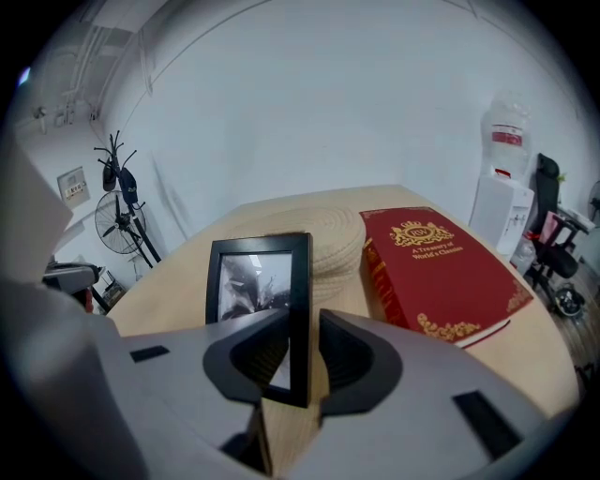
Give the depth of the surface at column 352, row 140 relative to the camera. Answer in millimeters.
601 mm
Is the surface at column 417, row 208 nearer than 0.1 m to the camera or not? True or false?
false
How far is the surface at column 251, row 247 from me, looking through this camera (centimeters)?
12.5 cm
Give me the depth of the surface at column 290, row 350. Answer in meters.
0.098 m
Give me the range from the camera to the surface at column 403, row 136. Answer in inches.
20.7 in
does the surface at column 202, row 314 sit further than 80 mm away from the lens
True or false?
true
